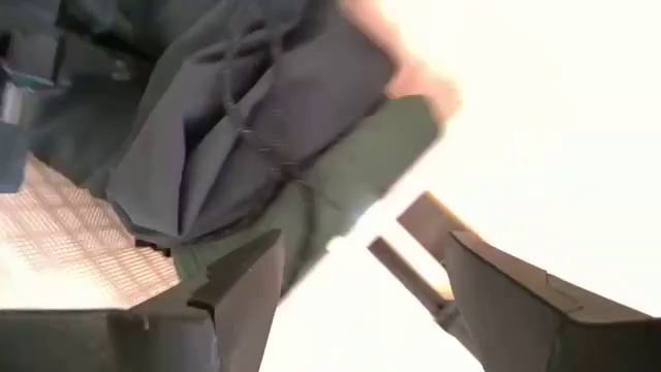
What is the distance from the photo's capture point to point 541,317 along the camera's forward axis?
63 millimetres

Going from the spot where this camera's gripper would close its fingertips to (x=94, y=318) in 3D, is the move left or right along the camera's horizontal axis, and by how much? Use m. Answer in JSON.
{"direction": "left", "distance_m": 0.035}

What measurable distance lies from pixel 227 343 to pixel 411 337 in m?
0.355

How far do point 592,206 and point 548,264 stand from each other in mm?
87

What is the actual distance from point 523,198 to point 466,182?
0.229ft

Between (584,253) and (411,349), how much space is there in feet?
0.734

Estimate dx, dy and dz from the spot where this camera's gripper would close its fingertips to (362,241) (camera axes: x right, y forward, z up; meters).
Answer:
(0.025, 0.283, -0.044)

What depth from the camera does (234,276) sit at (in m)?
0.072

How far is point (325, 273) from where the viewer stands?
0.388 m

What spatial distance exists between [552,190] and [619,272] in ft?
0.371

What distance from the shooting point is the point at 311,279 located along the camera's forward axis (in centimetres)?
38.6

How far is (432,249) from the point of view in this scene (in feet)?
1.248

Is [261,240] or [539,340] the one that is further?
[261,240]

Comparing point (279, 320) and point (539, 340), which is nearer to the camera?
point (539, 340)

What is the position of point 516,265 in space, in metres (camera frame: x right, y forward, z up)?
(0.044, 0.078, -0.018)

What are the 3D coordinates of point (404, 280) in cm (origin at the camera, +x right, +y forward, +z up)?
(8.2, 37.9, -10.6)

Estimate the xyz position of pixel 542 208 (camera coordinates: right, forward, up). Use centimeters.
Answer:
(24.5, 38.6, -2.4)

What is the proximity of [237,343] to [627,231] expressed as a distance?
1.558ft

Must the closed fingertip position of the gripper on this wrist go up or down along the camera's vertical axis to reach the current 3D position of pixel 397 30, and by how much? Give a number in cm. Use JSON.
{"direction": "up", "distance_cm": 18.5}

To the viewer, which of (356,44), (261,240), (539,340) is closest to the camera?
(539,340)

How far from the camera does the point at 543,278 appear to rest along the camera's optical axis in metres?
0.071

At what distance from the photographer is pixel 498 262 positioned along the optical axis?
0.079 m

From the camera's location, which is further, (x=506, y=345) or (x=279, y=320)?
(x=279, y=320)

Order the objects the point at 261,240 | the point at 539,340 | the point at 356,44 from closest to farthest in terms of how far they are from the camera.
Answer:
the point at 539,340
the point at 261,240
the point at 356,44

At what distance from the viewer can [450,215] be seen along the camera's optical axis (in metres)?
0.384

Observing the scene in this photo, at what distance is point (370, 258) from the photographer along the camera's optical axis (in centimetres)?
39.1

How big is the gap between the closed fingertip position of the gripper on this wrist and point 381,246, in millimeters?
283
